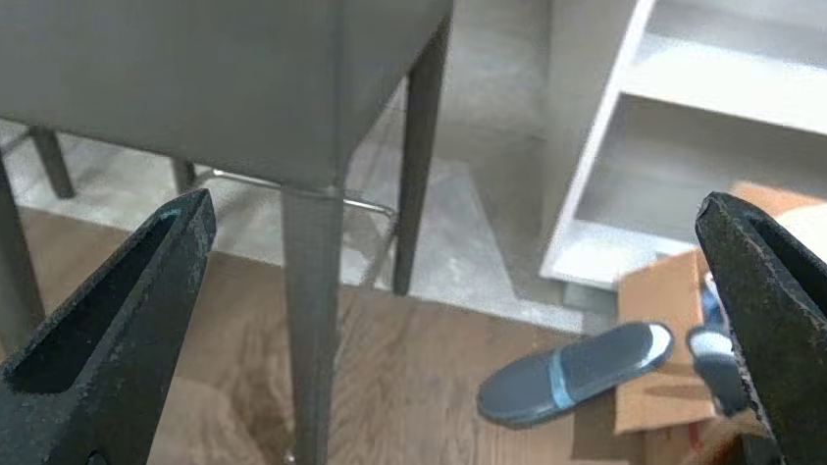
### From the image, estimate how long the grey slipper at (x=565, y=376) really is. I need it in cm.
29.3 cm.

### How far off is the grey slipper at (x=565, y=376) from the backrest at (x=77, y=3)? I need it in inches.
28.5 in.

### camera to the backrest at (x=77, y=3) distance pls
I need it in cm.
39.9 cm.

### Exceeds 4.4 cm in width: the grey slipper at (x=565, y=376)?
Yes.

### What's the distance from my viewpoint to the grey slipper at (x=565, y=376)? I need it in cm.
87.5 cm.

